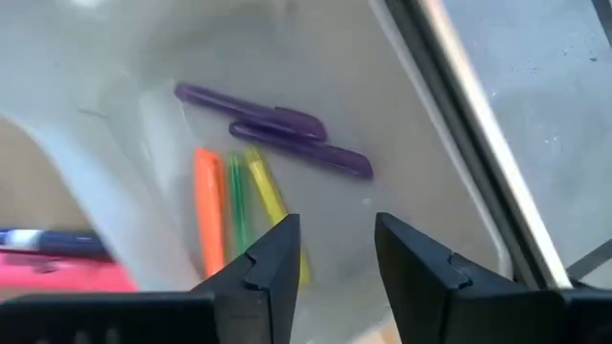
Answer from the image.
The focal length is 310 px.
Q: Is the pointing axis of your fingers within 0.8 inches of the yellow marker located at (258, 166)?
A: no
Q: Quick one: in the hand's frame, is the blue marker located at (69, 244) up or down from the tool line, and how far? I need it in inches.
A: down by 1.5 inches
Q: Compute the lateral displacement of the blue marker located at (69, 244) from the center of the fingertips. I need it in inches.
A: left by 5.6 inches
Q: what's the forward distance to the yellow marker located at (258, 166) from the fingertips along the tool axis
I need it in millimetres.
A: around 73 millimetres
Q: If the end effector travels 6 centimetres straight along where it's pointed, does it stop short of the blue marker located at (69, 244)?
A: no
